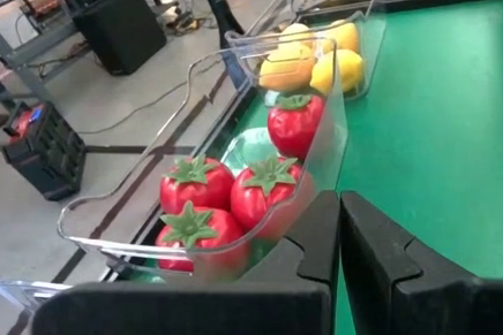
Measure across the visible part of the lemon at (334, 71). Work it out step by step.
Actual span ≈ 6.2 cm
Endpoints: (312, 71), (362, 71)
Span in pixels = 362 - 312 = 50 px
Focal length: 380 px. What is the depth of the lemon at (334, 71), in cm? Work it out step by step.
Distance = focal length * actual span / span in pixels = 380 * 6.2 / 50 = 47.1 cm
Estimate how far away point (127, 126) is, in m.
2.544
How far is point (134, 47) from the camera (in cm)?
331.8
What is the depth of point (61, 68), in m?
3.667
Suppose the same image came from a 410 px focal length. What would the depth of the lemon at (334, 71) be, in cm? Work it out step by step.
Distance = focal length * actual span / span in pixels = 410 * 6.2 / 50 = 50.8 cm
